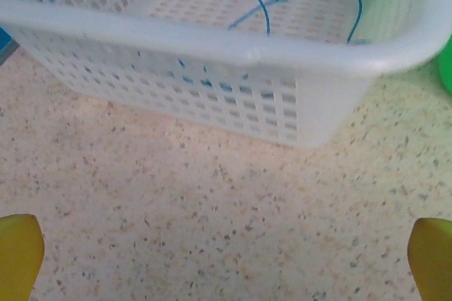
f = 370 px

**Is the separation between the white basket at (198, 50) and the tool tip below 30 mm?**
no

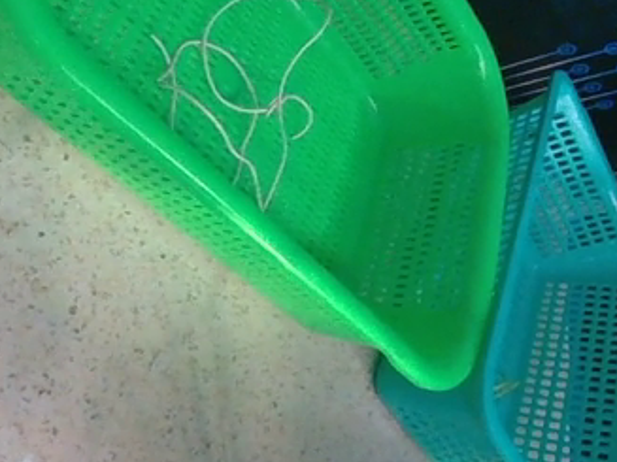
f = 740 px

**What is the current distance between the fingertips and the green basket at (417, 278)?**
approximately 402 mm

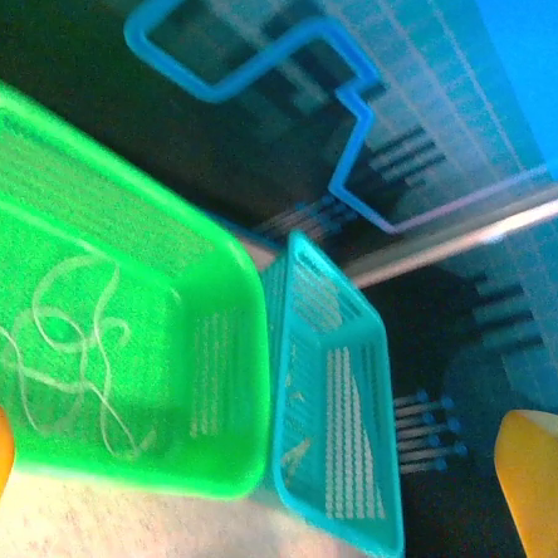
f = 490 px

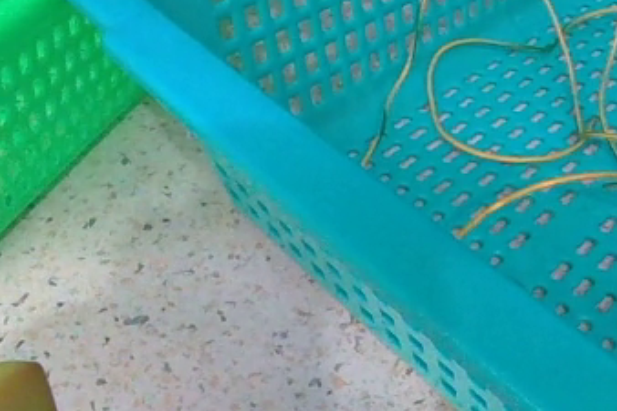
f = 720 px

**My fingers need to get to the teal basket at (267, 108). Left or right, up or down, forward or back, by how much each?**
left 27 mm, up 14 mm and forward 60 mm

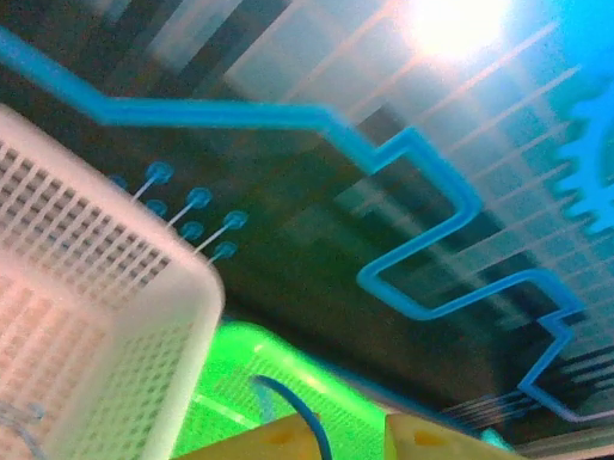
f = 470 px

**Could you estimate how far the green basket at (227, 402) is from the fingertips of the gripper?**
approximately 388 mm

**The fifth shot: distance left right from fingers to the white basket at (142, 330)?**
left 176 mm

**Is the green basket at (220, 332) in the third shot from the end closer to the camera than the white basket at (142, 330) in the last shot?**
no

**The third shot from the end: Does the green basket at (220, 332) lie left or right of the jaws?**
left

